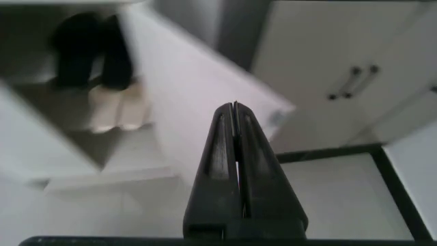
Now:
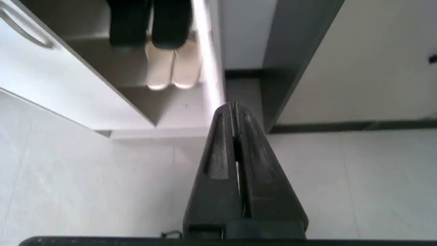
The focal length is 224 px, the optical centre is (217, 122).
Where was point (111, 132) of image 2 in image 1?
[48, 182]
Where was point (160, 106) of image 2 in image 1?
[107, 150]
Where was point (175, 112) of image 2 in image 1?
[123, 155]
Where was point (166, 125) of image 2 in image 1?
[112, 169]
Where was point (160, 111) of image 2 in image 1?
[107, 155]
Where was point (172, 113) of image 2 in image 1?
[120, 156]
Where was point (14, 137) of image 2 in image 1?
out of view
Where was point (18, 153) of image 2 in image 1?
out of view
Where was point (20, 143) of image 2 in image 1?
out of view
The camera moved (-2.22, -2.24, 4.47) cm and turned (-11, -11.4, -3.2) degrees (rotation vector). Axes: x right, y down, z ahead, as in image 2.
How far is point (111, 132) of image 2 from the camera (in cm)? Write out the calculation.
Match in image 1: (48, 182)
Lens distortion: small
Without the rotation = (48, 182) rotated by (11, 11.4, 3.2) degrees = (111, 126)
Disparity in y = 126 - 132 = -6 px, too small to triangulate
Estimated depth ≈ 104.6 cm
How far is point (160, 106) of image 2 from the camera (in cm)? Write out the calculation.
Match in image 1: (107, 150)
Lens distortion: small
Without the rotation = (107, 150) rotated by (11, 11.4, 3.2) degrees = (158, 102)
Disparity in y = 102 - 106 = -4 px, too small to triangulate
Estimated depth ≈ 96.1 cm
